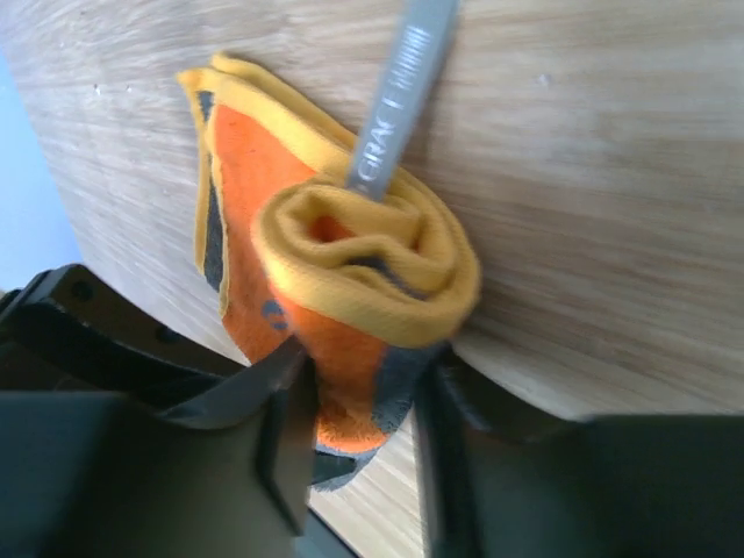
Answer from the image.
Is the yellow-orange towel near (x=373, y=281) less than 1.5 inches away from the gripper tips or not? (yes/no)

No

